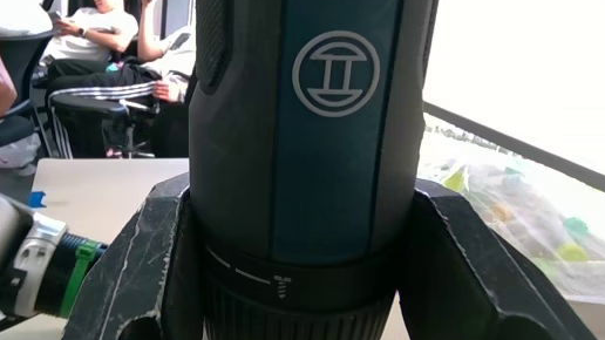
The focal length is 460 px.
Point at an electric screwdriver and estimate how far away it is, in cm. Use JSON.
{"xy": [310, 89], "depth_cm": 6.1}
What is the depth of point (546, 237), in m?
0.588
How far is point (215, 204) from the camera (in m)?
0.072
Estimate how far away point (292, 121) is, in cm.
6.2
